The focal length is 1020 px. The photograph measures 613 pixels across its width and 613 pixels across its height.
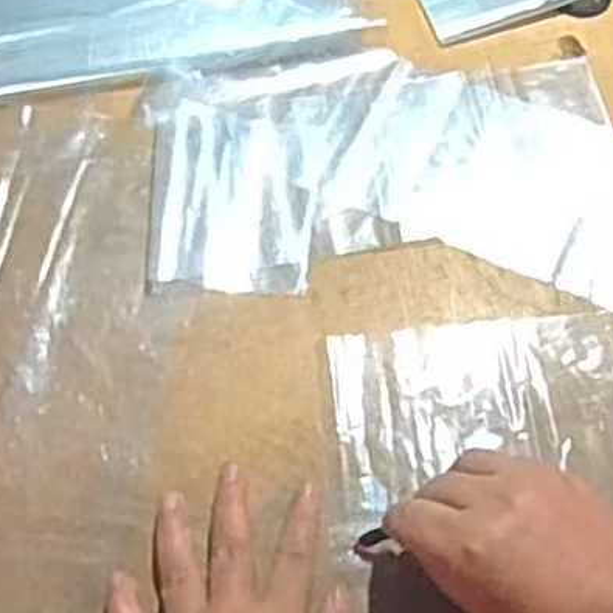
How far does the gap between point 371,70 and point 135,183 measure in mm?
162

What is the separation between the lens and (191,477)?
52.2 centimetres

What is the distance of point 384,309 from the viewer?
55.3 cm

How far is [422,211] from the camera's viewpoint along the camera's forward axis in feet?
1.905

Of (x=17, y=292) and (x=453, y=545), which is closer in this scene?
(x=453, y=545)

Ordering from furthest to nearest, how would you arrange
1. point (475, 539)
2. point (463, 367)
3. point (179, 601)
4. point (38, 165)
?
1. point (38, 165)
2. point (463, 367)
3. point (179, 601)
4. point (475, 539)

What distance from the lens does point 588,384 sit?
53.0cm

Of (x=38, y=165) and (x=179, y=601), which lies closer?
(x=179, y=601)

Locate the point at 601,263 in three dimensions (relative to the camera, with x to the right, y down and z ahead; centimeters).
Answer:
(16.6, -2.4, 56.0)

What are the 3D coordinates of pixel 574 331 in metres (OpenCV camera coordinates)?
(0.145, 0.014, 0.543)

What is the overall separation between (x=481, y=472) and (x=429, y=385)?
9.4 cm

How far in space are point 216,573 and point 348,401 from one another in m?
0.107

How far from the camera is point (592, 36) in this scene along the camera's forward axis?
2.050ft

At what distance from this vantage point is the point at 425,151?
0.595m

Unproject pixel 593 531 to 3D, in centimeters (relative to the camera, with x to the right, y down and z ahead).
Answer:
(12.1, 9.4, 43.0)

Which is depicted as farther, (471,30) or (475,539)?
(471,30)

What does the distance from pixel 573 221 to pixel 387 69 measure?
15.3 cm

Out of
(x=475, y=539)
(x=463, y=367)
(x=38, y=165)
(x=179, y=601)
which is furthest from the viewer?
(x=38, y=165)

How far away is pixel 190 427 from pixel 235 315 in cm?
6.4

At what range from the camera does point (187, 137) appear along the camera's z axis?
596 mm

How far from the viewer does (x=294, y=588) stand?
1.570 ft

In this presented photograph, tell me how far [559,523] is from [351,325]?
17.1 cm

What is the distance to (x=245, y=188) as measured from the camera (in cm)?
58.3
